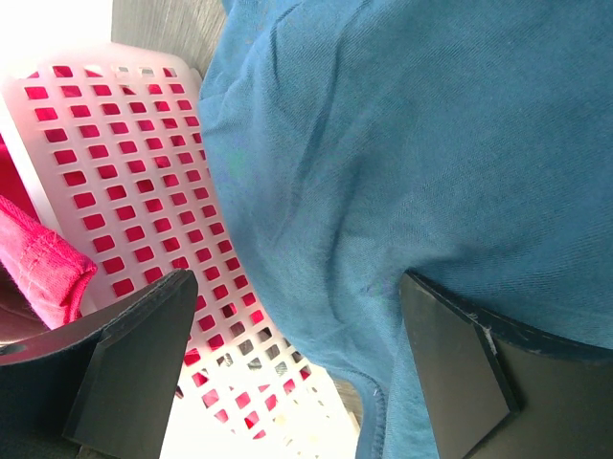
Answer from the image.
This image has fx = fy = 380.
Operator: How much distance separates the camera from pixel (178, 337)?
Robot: 12.7 centimetres.
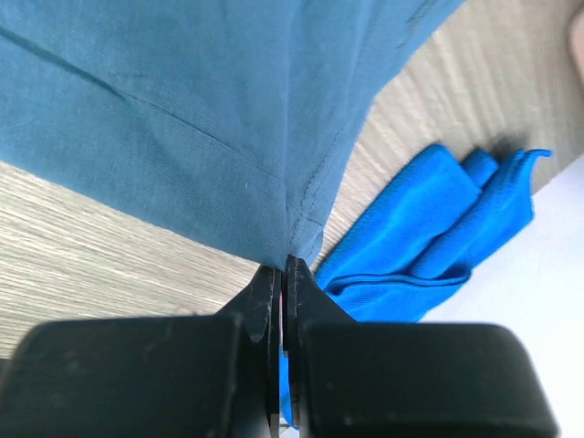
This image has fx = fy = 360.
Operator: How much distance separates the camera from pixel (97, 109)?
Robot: 14.3 centimetres.
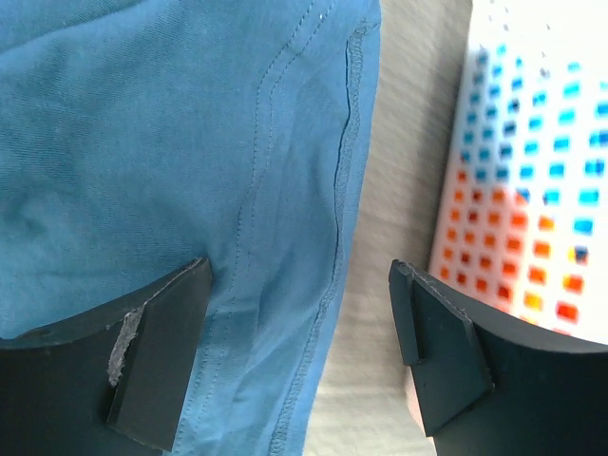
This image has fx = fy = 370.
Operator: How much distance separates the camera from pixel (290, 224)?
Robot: 17.0 centimetres.
